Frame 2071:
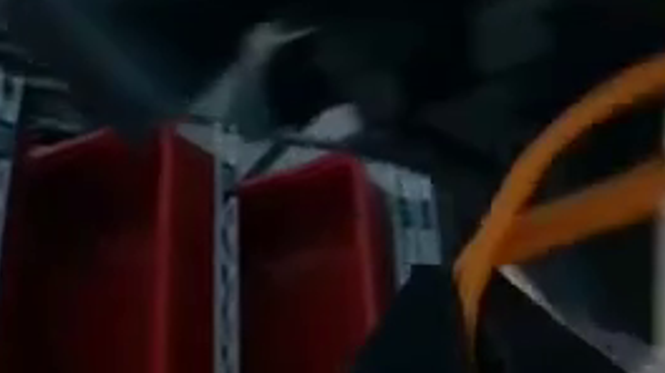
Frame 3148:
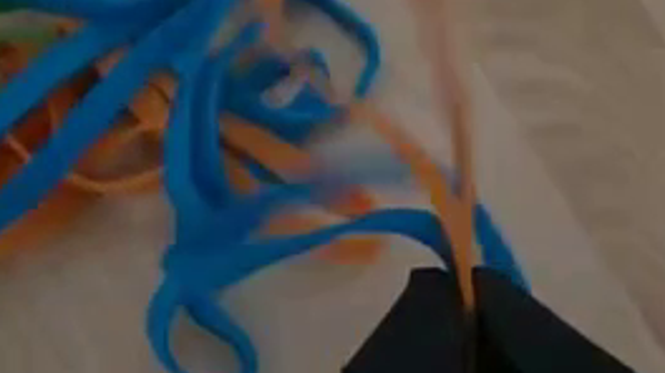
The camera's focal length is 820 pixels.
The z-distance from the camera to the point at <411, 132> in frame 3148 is 0.17 metres.
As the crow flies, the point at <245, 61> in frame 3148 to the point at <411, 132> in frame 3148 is 0.04 metres.
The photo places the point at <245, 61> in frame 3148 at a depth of 0.17 metres.
